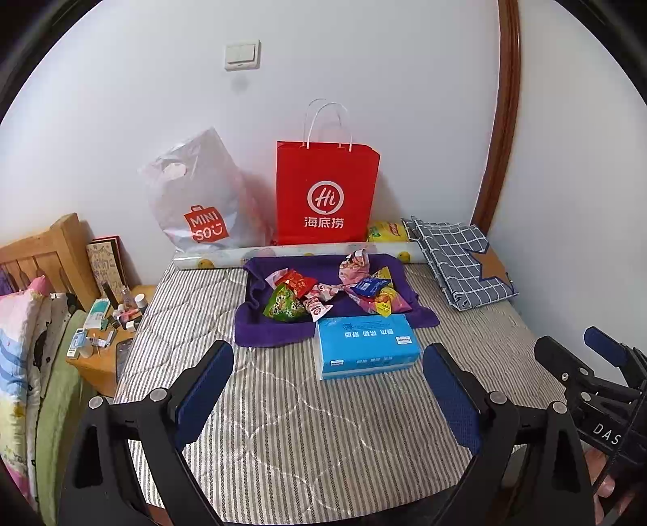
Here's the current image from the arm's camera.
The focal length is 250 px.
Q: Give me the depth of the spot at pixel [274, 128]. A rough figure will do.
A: Estimated at 0.55 metres.
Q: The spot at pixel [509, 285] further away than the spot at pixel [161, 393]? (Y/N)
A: Y.
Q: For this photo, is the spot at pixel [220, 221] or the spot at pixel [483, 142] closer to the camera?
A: The nearer one is the spot at pixel [220, 221].
